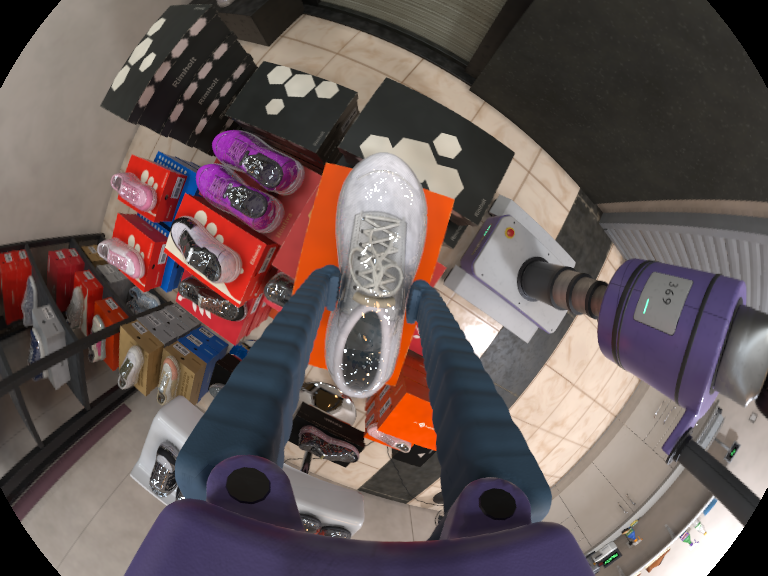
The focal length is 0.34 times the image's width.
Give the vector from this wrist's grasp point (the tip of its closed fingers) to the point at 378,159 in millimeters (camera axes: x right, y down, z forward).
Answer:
(5, -160, -17)

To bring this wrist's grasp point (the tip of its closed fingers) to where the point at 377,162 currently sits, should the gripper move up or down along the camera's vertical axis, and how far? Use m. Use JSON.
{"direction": "up", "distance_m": 0.155}

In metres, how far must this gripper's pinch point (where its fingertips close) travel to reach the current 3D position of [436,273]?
0.275

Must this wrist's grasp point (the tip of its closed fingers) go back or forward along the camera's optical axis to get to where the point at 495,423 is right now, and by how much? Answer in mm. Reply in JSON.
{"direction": "back", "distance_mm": 227}

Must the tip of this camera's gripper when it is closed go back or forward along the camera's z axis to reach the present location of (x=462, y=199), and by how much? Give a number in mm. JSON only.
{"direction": "forward", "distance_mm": 227}

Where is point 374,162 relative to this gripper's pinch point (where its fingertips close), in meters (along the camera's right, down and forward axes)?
(0.001, -0.156, -0.017)

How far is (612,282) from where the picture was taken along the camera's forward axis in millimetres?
459

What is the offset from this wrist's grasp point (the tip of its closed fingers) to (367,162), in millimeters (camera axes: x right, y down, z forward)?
(-8, -157, -15)

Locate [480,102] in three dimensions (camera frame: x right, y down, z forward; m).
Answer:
(0.501, -0.963, 1.050)

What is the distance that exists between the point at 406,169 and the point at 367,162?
4.8 centimetres

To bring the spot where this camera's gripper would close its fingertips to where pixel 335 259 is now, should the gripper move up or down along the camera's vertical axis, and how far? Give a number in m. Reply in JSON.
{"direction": "up", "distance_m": 0.052}

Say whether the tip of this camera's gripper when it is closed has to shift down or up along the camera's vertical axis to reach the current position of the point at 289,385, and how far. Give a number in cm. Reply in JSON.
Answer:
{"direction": "down", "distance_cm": 2.9}

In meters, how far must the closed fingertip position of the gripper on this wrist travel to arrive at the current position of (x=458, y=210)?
0.339

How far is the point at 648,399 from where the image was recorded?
127.7 centimetres

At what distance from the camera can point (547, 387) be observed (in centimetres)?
139.2

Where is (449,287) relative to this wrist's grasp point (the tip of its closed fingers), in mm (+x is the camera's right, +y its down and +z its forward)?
(300, -8, 820)

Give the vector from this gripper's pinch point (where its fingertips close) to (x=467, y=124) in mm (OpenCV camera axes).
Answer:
(203, -381, 192)

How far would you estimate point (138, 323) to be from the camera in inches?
33.72
